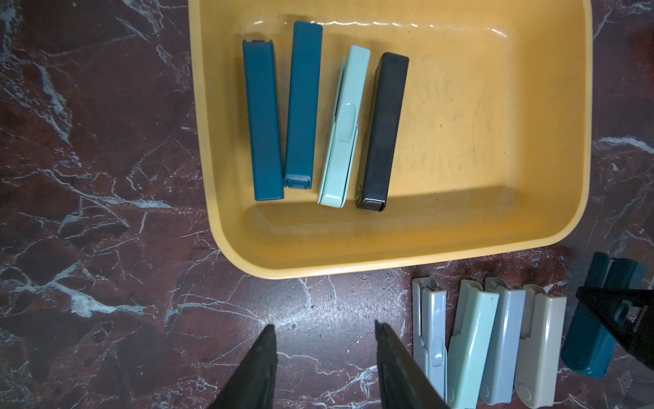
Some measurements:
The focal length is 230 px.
Input: How far does the arm still need to advance before the fingertips are even with the yellow tray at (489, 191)? (in centimeters) A rough figure will do.
Output: 20
Input: Right or left: which way to slide the gripper toward the yellow tray?
Output: right
